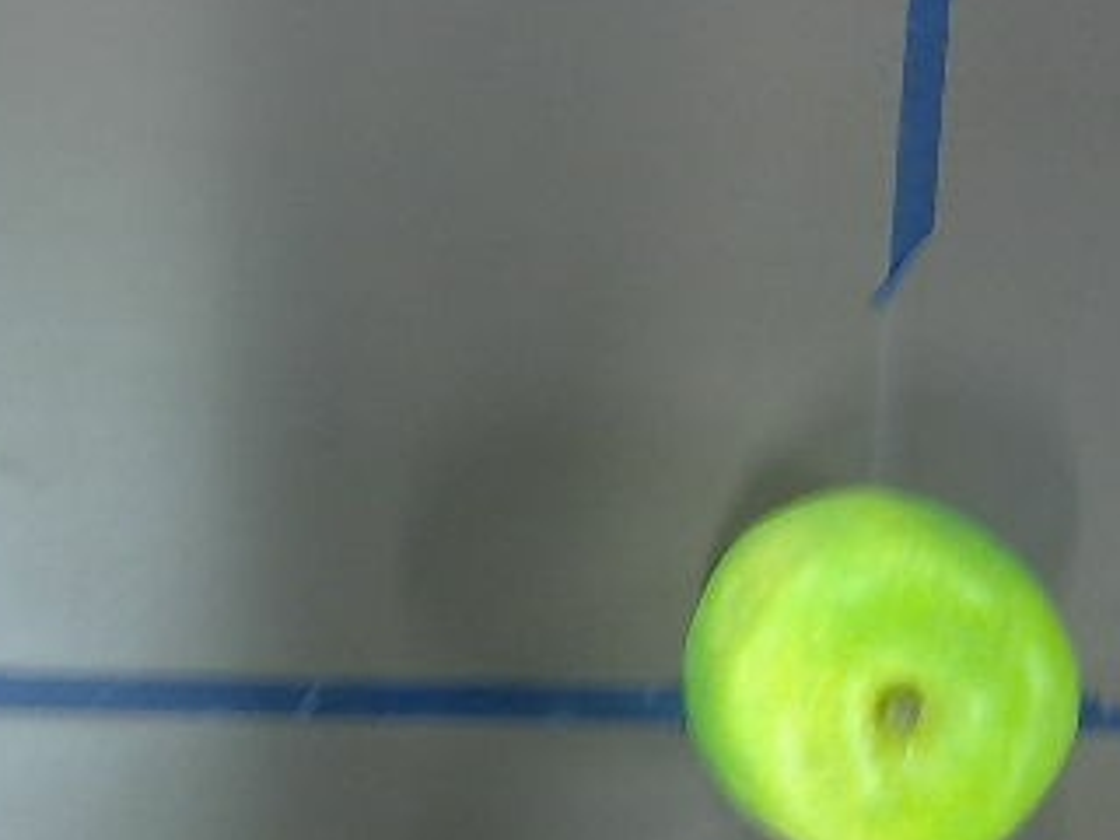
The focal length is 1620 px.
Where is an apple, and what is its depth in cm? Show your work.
Position in the image: (883, 694)
Edges: (722, 564), (1038, 802)
Size in pixels = √((1038 − 722)² + (802 − 564)²) = 396 px
Physical size ≈ 7.8 cm
Depth = focal length × physical size / size in pixels = 1620 × 7.8 / 396 = 31.9 cm
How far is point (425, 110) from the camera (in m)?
0.372
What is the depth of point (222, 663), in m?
0.385
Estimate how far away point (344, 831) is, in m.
0.391
